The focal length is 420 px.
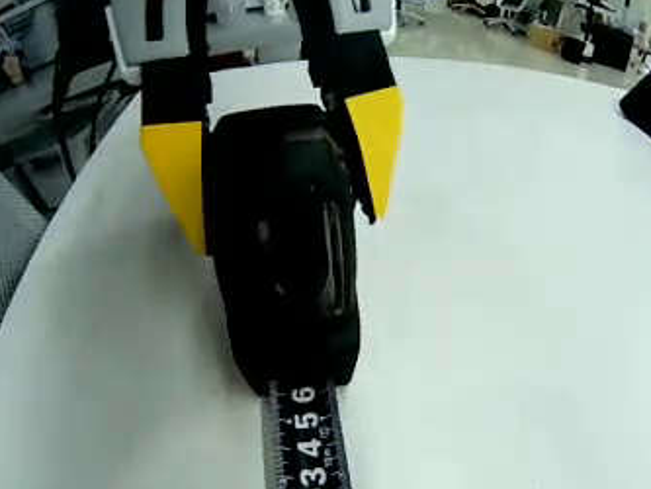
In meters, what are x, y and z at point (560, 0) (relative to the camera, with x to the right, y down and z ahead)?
(2.608, -2.895, 3.559)

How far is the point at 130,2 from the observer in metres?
0.11

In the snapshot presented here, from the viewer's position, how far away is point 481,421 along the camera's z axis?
0.448ft

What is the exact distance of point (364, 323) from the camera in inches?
6.80

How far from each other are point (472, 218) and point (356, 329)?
0.13 meters

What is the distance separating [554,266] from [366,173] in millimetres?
125

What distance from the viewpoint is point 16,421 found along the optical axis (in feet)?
0.44

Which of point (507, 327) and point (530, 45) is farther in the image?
point (530, 45)

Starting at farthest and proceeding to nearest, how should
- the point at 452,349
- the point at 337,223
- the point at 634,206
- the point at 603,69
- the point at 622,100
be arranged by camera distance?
1. the point at 603,69
2. the point at 622,100
3. the point at 634,206
4. the point at 452,349
5. the point at 337,223

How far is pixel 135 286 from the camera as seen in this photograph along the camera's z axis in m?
0.19

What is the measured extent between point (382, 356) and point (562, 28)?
5026 mm

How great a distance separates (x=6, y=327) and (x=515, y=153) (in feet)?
1.17

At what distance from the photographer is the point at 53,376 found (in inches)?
5.99

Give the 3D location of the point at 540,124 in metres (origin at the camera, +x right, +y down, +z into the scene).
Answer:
(0.200, -0.121, 0.344)

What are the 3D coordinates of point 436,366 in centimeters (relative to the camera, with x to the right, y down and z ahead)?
(4.5, 4.7, 15.6)

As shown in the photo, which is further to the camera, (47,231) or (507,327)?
(47,231)

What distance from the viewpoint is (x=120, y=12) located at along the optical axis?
0.11m

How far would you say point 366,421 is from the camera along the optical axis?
0.14 meters

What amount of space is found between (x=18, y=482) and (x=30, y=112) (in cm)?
110.3

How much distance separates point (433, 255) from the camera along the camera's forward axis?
0.671 ft

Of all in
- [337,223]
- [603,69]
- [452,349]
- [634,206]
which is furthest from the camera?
[603,69]

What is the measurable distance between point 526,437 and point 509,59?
374.7 centimetres

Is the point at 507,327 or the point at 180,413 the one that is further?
the point at 507,327
